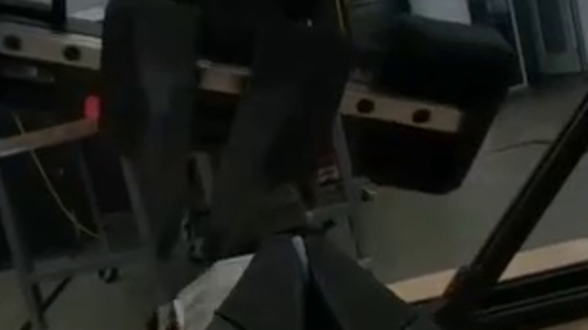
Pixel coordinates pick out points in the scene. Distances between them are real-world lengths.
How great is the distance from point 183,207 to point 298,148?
4.4 cm

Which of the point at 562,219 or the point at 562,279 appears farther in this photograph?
the point at 562,219

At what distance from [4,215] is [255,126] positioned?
8.594 ft

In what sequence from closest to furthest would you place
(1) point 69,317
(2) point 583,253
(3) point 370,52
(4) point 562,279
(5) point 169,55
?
(5) point 169,55 < (3) point 370,52 < (4) point 562,279 < (2) point 583,253 < (1) point 69,317

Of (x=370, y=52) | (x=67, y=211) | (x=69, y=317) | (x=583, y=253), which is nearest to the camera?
(x=370, y=52)

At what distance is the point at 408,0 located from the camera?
518.4 centimetres

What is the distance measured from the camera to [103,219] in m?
3.44

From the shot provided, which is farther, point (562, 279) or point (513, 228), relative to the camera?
point (562, 279)

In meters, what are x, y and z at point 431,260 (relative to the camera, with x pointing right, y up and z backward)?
(0.625, -0.442, -2.885)

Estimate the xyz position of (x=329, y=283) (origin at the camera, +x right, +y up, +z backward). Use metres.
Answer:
(0.005, -0.017, -0.087)

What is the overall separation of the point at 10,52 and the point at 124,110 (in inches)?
2.17

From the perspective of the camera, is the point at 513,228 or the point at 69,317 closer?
the point at 513,228

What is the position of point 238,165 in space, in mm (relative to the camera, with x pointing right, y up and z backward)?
(-16, 0, -167)

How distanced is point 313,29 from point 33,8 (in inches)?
3.87

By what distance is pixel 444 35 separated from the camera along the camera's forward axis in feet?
0.67

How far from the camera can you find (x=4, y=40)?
7.89 inches

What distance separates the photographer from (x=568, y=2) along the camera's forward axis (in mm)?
5330

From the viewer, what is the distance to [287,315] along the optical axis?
0.247 ft

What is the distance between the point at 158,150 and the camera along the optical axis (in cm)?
16.8

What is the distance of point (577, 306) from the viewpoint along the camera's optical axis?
534mm

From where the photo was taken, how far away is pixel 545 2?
5309 mm

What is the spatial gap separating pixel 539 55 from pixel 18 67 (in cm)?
564.3

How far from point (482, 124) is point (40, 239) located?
355.5cm
